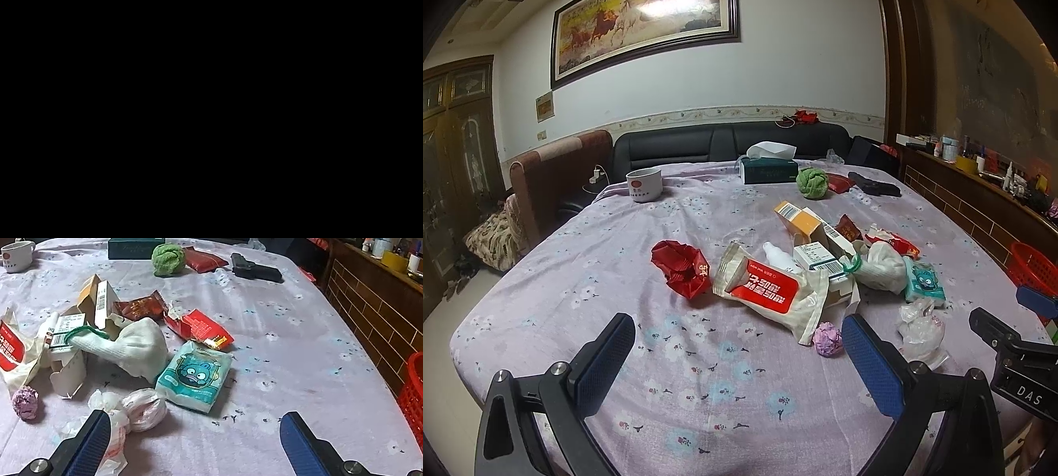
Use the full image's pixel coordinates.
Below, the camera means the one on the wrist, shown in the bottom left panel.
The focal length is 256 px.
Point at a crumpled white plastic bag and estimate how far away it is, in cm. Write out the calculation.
Location: (133, 411)
Endpoints: (140, 389), (151, 428)
Apparent size = √((151 - 140)² + (428 - 389)²) = 41 px
Real size ≈ 3.3 cm
Depth = focal length × real size / apparent size = 256 × 3.3 / 41 = 20.6 cm
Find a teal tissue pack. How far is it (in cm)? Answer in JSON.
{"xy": [195, 375], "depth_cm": 24.2}
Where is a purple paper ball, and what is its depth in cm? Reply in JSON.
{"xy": [26, 401], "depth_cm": 18.1}
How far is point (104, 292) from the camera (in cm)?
31.1
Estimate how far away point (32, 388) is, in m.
0.220
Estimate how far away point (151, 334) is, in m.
0.242
